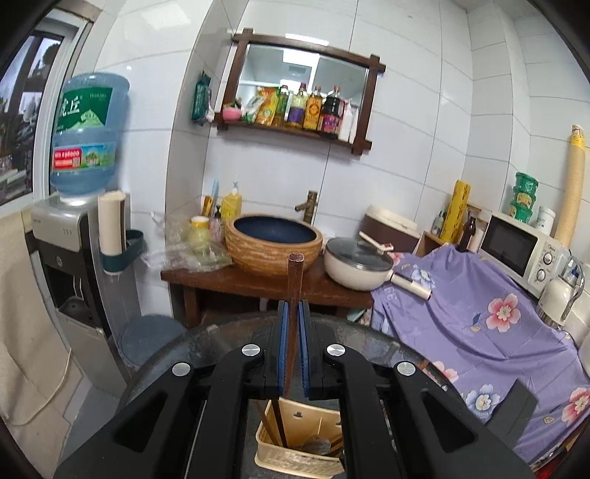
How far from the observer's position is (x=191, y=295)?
767 mm

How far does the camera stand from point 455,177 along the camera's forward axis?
110.2 centimetres

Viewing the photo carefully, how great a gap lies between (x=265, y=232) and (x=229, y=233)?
0.798ft

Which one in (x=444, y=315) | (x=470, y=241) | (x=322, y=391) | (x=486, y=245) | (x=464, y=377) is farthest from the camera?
(x=470, y=241)

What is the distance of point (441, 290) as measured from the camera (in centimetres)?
79.7

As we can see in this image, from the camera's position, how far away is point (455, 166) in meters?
1.073

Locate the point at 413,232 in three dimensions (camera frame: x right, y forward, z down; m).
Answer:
(0.582, 0.998, -0.077)

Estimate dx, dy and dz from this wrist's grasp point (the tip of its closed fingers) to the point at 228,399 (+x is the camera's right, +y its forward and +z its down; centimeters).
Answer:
(-2.0, -7.6, 1.1)

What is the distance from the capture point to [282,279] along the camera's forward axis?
2.657 feet

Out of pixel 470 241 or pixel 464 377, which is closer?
pixel 464 377

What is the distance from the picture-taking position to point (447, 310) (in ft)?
2.342

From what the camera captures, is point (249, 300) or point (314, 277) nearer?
point (314, 277)

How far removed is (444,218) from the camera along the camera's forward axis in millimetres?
1111

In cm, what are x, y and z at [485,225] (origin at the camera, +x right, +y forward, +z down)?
(95.8, 83.4, -11.3)

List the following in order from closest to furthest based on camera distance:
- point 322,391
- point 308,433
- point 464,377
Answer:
1. point 322,391
2. point 308,433
3. point 464,377

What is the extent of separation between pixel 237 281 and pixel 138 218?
0.438 metres

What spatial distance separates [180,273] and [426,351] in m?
0.939

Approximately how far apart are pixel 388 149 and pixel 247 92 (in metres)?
0.768

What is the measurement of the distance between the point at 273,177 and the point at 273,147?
0.146 meters

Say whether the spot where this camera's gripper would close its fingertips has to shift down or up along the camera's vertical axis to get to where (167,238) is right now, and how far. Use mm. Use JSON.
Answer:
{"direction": "up", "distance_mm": 70}

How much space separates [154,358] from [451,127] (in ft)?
5.549

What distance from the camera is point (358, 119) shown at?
94.3cm

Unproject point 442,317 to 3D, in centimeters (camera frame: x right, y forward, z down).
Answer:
(56.4, 70.2, 26.5)

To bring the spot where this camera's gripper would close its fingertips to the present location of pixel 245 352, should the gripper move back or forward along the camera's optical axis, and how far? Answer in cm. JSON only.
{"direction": "back", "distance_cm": 5.2}

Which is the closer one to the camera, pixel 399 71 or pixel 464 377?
pixel 464 377

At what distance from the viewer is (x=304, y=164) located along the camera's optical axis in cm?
104.4

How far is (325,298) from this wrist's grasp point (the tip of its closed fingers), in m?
0.666
